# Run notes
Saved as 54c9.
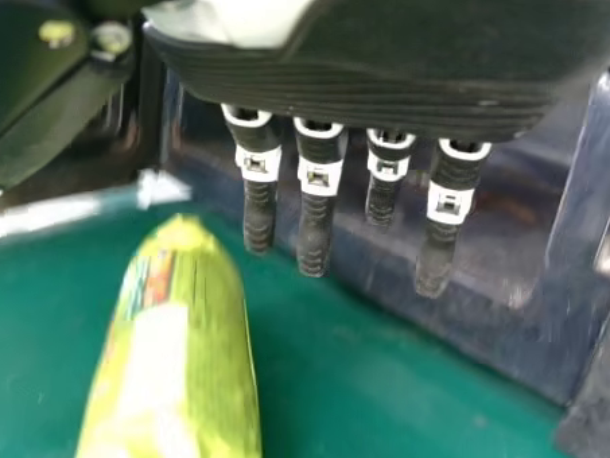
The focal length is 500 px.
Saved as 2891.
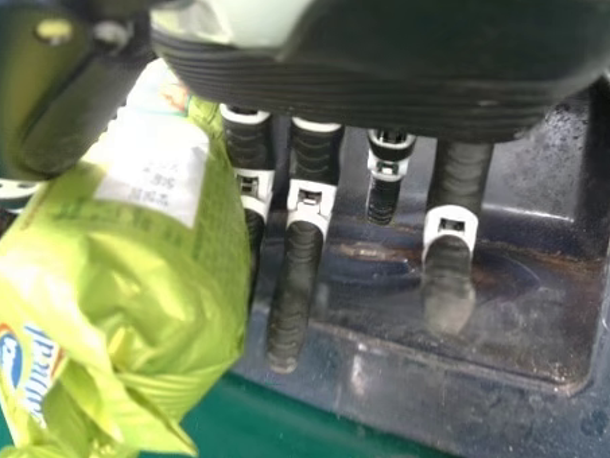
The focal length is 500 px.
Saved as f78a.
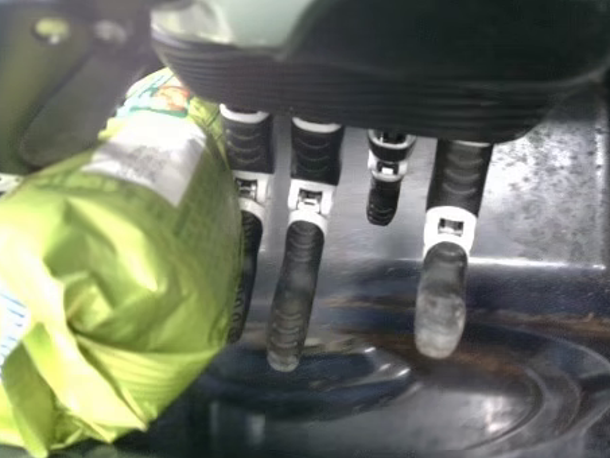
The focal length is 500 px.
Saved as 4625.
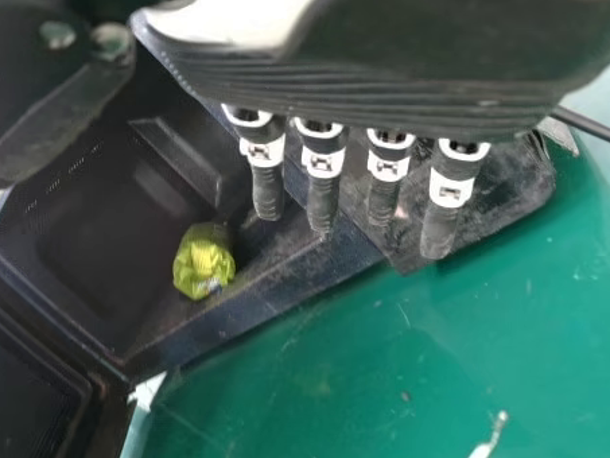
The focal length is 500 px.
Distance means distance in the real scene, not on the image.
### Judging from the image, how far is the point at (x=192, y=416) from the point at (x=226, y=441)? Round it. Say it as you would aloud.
Seven centimetres

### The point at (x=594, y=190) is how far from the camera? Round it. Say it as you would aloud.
Twenty-three centimetres

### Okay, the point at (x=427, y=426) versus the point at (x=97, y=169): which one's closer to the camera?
The point at (x=427, y=426)

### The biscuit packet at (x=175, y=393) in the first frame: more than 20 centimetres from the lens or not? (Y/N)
N

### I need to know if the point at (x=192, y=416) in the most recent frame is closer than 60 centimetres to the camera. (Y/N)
Y

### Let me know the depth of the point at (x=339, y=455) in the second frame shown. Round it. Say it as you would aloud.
Eighteen centimetres

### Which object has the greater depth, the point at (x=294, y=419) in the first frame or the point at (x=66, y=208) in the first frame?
The point at (x=66, y=208) in the first frame

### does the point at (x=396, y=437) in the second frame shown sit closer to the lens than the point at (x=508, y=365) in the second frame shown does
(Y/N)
N

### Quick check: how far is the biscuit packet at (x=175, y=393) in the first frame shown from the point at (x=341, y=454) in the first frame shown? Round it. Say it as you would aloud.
Eight centimetres

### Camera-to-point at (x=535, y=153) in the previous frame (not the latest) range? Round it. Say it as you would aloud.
Twenty-eight centimetres

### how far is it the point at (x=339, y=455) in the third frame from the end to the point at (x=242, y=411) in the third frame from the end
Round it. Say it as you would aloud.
Five centimetres

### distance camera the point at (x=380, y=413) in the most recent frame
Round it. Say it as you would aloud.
Twenty-three centimetres

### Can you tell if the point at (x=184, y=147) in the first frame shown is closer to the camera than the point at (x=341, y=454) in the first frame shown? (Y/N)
N

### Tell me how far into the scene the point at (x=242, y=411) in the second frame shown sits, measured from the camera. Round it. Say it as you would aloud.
Twenty-one centimetres

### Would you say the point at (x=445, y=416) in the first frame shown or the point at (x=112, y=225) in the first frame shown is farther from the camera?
The point at (x=112, y=225) in the first frame shown

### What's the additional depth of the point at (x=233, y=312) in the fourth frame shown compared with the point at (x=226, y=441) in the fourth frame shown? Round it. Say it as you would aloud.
Seven centimetres

